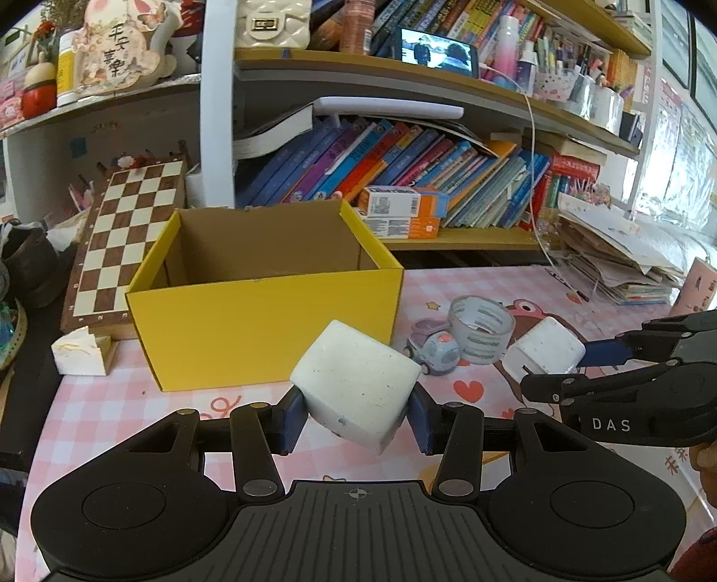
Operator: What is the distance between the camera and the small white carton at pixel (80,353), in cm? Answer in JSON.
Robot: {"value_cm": 27.2}
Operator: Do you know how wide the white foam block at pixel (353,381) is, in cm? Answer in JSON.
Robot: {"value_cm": 5.2}
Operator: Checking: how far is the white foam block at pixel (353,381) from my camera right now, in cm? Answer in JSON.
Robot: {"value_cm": 13.8}
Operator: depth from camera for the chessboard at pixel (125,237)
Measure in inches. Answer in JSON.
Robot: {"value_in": 13.8}
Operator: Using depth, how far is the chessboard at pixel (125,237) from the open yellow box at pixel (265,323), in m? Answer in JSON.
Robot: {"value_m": 0.259}
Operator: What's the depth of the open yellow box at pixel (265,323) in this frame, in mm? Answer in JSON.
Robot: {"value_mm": 276}
